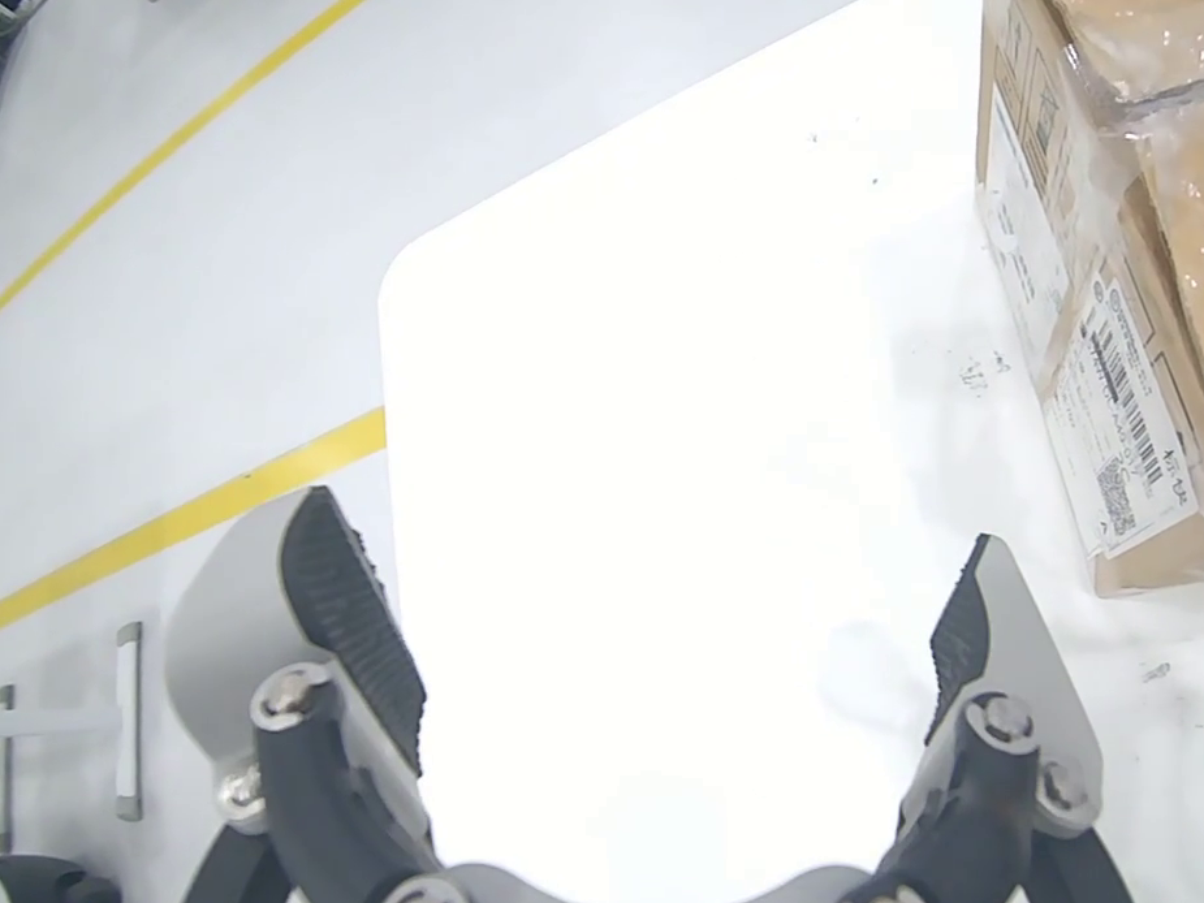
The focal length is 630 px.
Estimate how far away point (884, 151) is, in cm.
38.0
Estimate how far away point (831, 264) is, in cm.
38.0
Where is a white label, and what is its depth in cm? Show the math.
Position in the image: (1125, 469)
Opposite edges: (1077, 328), (1146, 537)
Size in pixels = sqrt((1146 - 1077)**2 + (537 - 328)**2) = 220 px
Real size ~ 7.9 cm
Depth = focal length * real size / size in pixels = 630 * 7.9 / 220 = 22.6 cm
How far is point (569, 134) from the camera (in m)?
1.32
